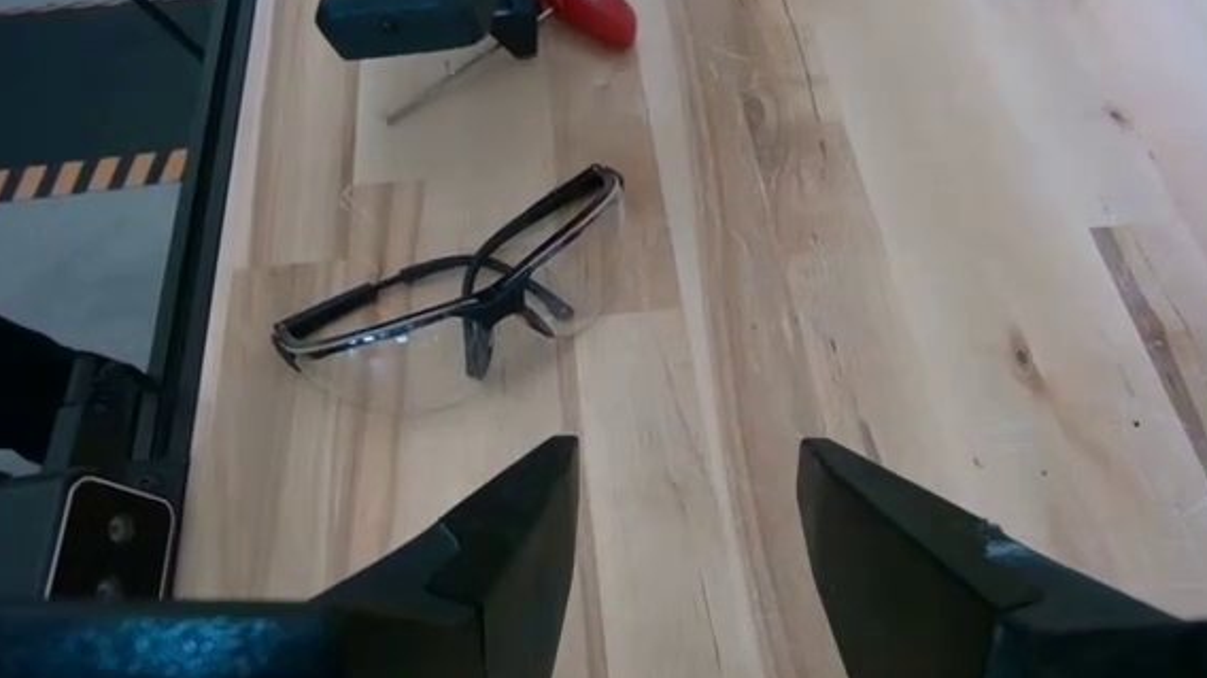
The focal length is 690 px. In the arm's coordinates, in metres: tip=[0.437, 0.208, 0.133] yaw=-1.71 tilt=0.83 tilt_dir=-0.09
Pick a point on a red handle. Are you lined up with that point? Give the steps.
Red handle: pixel (589, 5)
Spot straight below the gripper: (684, 577)
Gap right in the picture ≈ -0.036 m
Gap up in the picture ≈ 0.251 m
Picture right, in the arm's axes = (cos(yaw), sin(yaw)) = (cos(-1.71), sin(-1.71)) = (-0.139, -0.990)
Picture up, in the arm's axes = (-sin(yaw), cos(yaw)) = (0.990, -0.139)
Move = gap right · picture right + gap up · picture up = -0.036 · (-0.139, -0.990) + 0.251 · (0.990, -0.139) = (0.253, 0.001) m
New position = tip + move = (0.437, 0.208) + (0.253, 0.001) = (0.690, 0.209) m
Distance to move = √(0.253² + 0.001²) = 0.253 m
Lined up (within 0.02 m)? 0.253 ≥ 0.02, so no
